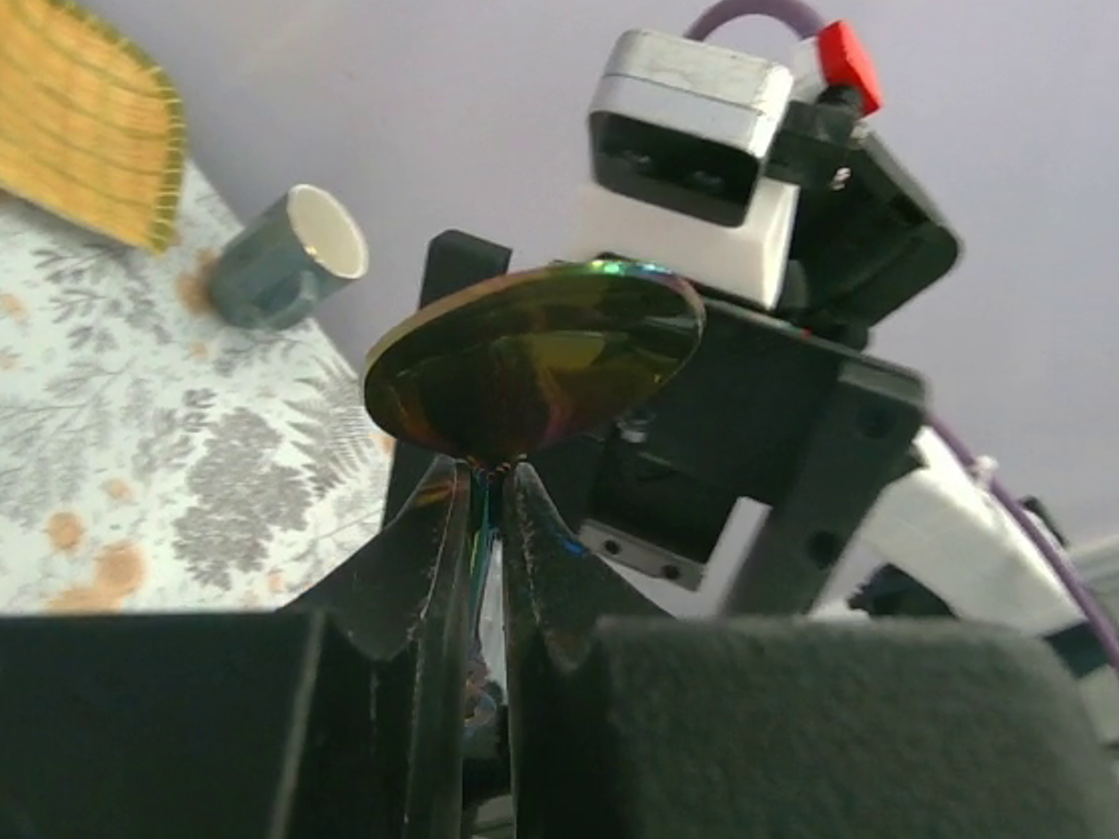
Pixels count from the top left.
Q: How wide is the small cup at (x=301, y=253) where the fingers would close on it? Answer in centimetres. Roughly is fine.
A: 8 cm
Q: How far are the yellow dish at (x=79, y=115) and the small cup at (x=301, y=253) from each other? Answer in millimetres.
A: 205 mm
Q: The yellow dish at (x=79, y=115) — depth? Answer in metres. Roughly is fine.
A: 0.59 m
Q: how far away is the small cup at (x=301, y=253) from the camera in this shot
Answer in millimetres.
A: 569 mm
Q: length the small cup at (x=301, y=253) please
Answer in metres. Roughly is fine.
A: 0.13 m
